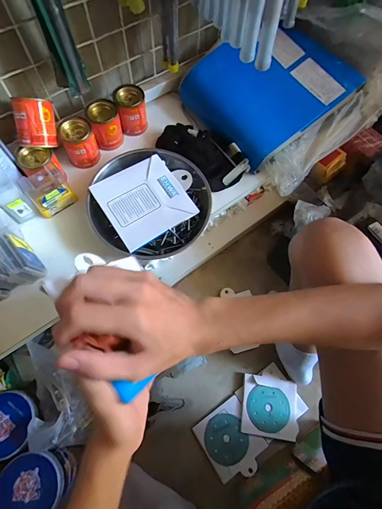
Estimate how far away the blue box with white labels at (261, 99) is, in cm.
53.7
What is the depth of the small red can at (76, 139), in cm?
48.3
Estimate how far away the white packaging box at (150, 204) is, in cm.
45.7
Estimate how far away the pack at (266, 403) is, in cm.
68.0
